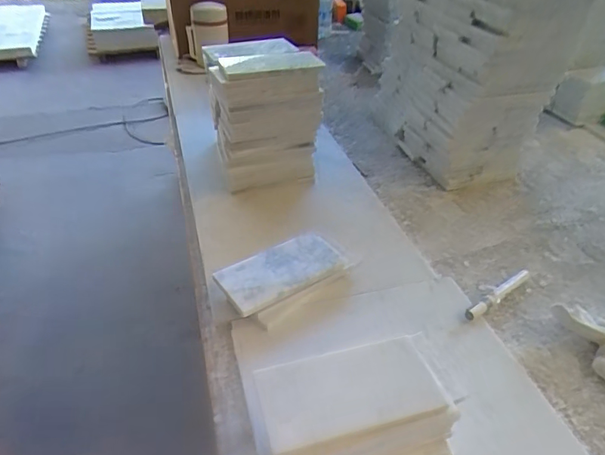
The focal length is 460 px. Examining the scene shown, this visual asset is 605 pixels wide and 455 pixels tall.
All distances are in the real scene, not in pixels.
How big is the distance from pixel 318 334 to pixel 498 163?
1.613ft

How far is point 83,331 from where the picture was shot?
145.7 cm

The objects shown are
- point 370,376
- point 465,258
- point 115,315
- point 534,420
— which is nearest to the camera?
point 370,376

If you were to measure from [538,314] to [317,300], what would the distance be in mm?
285

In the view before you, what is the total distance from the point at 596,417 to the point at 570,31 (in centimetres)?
53.9

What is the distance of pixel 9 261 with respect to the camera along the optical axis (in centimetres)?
148.0

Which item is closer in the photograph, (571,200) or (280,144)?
(280,144)

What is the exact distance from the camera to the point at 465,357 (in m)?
0.52

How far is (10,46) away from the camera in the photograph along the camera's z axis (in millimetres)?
1828

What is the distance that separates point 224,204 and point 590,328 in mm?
509

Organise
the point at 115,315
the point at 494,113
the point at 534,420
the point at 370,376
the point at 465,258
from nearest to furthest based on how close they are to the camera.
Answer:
the point at 370,376 → the point at 534,420 → the point at 465,258 → the point at 494,113 → the point at 115,315

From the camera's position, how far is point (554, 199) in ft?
2.65

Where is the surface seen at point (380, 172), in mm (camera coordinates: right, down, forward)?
(147, -104, 863)

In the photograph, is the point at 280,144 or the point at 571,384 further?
the point at 280,144

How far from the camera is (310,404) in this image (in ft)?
1.23

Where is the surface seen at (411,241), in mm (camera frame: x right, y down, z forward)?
(165, 21, 689)

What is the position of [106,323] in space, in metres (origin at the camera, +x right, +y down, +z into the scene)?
(-0.636, 0.313, 1.488)

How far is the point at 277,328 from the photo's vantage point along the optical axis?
55.1cm

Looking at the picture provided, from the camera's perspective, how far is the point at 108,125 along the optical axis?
75.50 inches

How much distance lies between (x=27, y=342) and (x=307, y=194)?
114.2cm

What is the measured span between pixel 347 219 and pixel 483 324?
239mm

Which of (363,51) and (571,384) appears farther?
(363,51)

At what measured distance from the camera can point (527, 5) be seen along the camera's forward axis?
0.66 metres
